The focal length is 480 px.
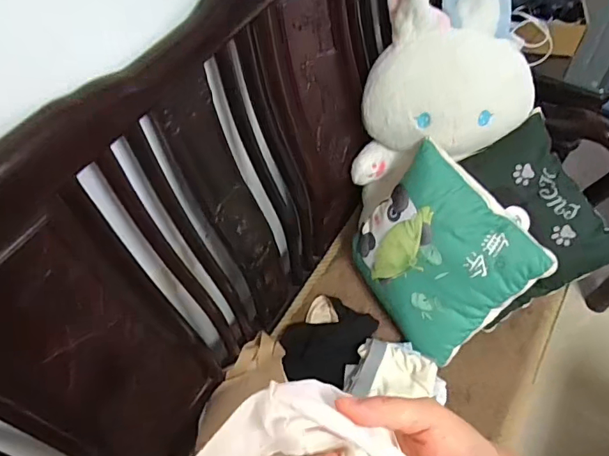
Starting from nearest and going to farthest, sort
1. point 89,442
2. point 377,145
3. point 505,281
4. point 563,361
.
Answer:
point 89,442 < point 505,281 < point 377,145 < point 563,361

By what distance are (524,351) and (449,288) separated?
243mm

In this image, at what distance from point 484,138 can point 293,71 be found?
436mm

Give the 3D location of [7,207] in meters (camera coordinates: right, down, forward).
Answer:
(-0.301, -0.020, 0.484)

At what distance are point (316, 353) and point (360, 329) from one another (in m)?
0.107

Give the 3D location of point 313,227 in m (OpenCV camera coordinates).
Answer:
(0.020, -0.002, 1.058)

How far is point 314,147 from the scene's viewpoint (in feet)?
3.093

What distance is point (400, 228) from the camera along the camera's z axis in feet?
3.175

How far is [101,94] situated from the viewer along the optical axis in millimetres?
525

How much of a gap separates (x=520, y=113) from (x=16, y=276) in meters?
0.944

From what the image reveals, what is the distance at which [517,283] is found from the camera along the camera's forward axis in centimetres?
86.7

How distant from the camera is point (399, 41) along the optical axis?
0.954 m

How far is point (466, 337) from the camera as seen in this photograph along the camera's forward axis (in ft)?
3.056

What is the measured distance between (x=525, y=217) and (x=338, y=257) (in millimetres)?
414

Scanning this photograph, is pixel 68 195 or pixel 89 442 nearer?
pixel 68 195

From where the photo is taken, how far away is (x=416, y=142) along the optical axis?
3.249 feet

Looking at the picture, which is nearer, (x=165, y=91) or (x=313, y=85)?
(x=165, y=91)

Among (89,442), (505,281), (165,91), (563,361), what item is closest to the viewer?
(165,91)

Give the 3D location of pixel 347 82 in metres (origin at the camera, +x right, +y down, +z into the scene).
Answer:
(0.088, -0.297, 0.974)

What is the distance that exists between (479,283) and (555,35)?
73.4 centimetres

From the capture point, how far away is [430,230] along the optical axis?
930mm

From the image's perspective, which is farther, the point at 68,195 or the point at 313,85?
the point at 313,85

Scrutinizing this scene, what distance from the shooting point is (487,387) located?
3.171 feet
